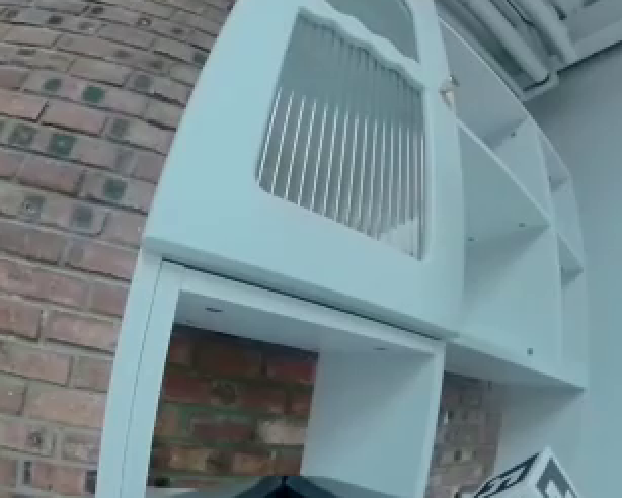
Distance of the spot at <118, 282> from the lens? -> Roughly 16.6 inches.
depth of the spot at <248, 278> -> I'd estimate 8.2 inches.
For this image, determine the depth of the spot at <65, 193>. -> The camera is 16.4 inches from the spot at <65, 193>.
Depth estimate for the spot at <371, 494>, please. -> About 3.1 inches from the camera.
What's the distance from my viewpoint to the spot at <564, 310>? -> Approximately 28.7 inches.
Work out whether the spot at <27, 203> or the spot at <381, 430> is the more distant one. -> I think the spot at <27, 203>.
